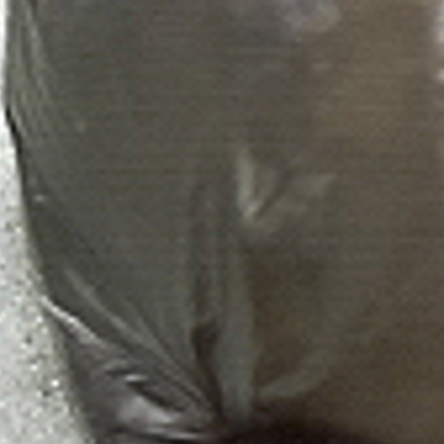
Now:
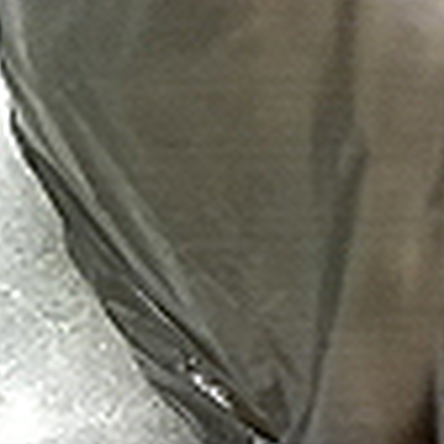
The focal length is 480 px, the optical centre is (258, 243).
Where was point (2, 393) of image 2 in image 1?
out of view
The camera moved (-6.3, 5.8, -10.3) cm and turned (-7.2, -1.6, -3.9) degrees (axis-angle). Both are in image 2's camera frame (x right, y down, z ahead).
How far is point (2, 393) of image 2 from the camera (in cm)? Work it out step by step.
Same point in image 1: out of view, so can't triangulate
Depth by eye ≈ 19.9 cm
